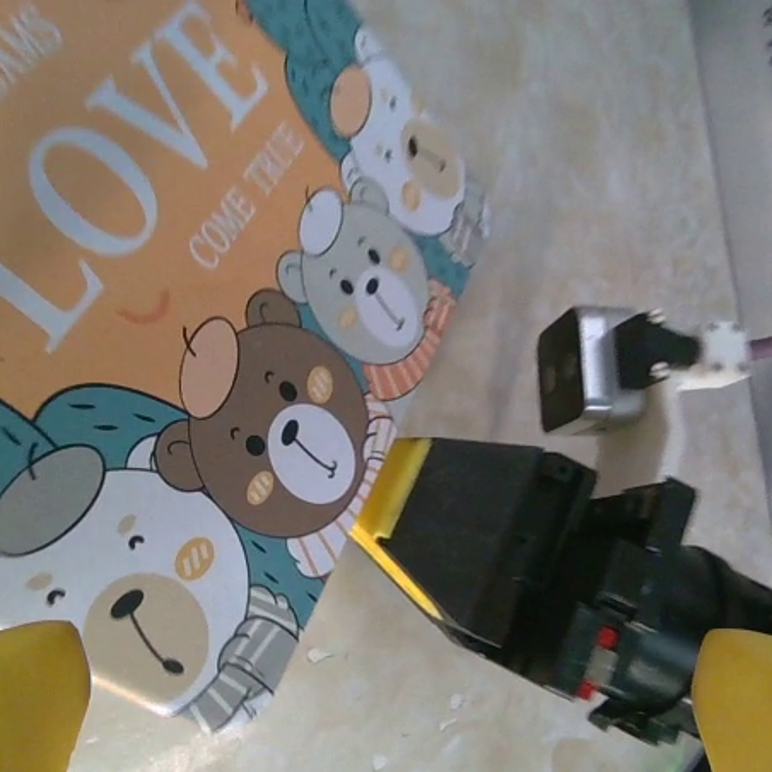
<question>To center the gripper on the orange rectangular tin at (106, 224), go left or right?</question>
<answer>Left for the orange rectangular tin at (106, 224).</answer>
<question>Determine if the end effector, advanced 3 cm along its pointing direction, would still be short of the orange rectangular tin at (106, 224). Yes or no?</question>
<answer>Yes.</answer>
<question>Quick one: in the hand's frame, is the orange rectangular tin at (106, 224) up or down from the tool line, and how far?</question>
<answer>You need 4.8 cm up.</answer>
